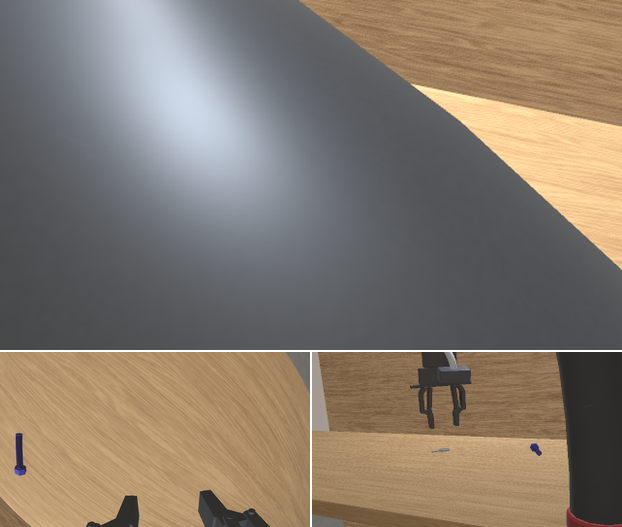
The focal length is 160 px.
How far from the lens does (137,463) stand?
19.8 centimetres

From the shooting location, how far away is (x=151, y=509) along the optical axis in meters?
0.215

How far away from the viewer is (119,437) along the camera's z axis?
19.0 cm

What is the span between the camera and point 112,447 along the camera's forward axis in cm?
19.2

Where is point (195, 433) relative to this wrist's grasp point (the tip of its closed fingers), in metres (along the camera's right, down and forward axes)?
(0.038, -0.057, 0.077)

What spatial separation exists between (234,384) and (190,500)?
6.63 inches

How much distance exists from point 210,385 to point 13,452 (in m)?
0.311

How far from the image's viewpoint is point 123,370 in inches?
6.75

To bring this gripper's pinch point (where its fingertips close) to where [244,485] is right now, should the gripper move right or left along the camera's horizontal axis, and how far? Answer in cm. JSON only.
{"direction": "right", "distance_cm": 12.7}

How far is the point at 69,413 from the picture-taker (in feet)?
0.592

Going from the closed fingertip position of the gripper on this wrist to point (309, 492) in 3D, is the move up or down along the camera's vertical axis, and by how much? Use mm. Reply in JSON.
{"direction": "down", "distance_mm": 73}

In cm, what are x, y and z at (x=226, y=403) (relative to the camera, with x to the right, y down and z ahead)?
(8.9, -4.6, 18.3)

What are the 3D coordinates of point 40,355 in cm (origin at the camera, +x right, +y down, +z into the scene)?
(-15.8, -11.6, 16.0)

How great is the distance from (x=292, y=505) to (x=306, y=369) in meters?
1.743

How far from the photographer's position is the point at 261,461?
20.4 cm

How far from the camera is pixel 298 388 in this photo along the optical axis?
0.584 ft

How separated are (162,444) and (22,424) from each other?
207 mm

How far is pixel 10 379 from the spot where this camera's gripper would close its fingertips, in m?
0.280

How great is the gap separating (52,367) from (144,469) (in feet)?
0.599

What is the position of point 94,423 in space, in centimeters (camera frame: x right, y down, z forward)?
(-7.4, -2.0, 18.4)

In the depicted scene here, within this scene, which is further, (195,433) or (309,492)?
(309,492)

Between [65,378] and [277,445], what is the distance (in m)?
0.318

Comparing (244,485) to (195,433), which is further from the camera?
(244,485)

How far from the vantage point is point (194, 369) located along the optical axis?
17.3cm
